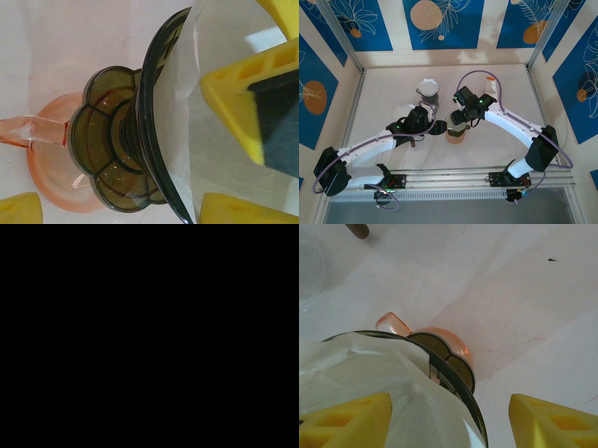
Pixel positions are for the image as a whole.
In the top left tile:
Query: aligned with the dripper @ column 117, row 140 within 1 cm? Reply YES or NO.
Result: NO
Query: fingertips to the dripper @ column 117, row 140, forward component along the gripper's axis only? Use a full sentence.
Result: Along the tool axis, the dripper @ column 117, row 140 sits beyond the tool tip by 2.9 in.
